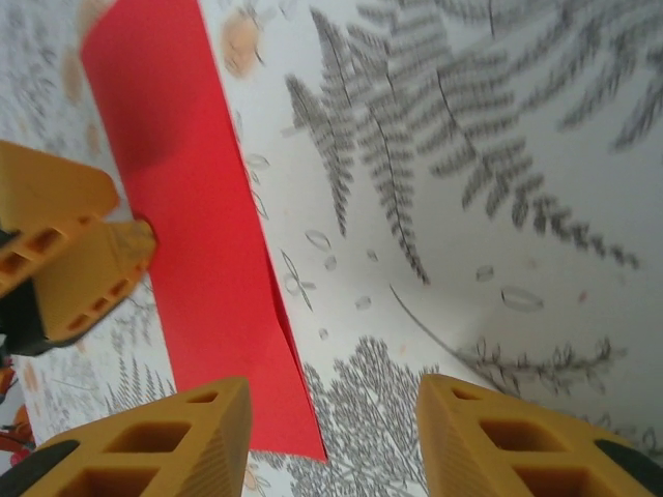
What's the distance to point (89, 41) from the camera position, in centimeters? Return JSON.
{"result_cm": 20.4}
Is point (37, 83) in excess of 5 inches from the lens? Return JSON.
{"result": true}
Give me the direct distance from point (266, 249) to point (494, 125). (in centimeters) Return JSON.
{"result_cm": 8.5}
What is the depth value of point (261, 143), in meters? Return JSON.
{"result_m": 0.134}
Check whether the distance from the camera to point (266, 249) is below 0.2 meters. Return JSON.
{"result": true}
